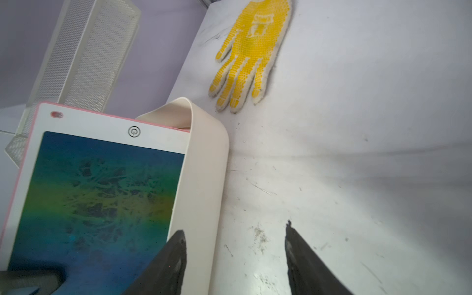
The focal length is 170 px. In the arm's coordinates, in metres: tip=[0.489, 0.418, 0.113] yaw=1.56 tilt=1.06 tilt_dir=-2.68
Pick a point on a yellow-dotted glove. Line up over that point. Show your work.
Yellow-dotted glove: pixel (254, 38)
Where the gripper would land: (295, 234)
Error right in the picture ≈ -0.018 m
Error up in the picture ≈ 0.259 m
Picture right, in the arm's axes = (cos(yaw), sin(yaw)) = (cos(1.56), sin(1.56)) = (0.011, 1.000)
Picture up, in the arm's axes = (-sin(yaw), cos(yaw)) = (-1.000, 0.011)
Move = error right × picture right + error up × picture up = -0.018 × (0.011, 1.000) + 0.259 × (-1.000, 0.011) = (-0.259, -0.015) m
New position = tip + move = (0.489, 0.418) + (-0.259, -0.015) = (0.230, 0.403) m
Length of the move = √((-0.259)² + (-0.015)²) = 0.259 m
Lined up before the move (within 0.02 m)? 0.259 ≥ 0.02, so no
